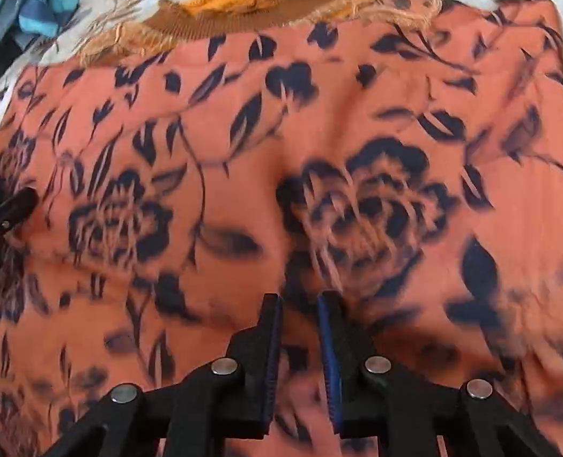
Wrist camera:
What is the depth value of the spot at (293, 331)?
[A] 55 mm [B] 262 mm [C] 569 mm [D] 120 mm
D
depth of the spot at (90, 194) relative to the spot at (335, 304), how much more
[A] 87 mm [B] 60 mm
B
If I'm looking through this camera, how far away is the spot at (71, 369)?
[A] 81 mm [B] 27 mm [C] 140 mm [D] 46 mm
C
